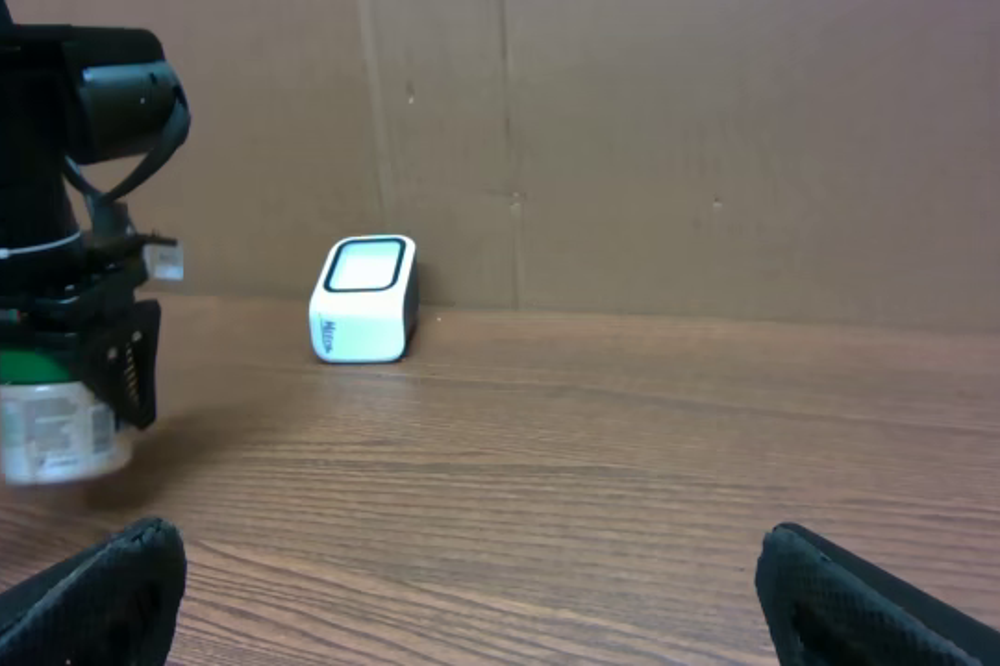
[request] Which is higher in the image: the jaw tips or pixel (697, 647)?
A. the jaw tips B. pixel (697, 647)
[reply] A.
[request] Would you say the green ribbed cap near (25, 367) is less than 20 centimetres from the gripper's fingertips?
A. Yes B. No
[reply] B.
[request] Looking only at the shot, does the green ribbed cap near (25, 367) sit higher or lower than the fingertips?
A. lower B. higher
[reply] B.
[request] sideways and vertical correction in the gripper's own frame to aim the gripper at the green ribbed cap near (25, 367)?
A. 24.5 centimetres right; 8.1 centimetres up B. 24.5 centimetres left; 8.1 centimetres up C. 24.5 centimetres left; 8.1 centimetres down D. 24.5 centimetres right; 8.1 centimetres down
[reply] C.
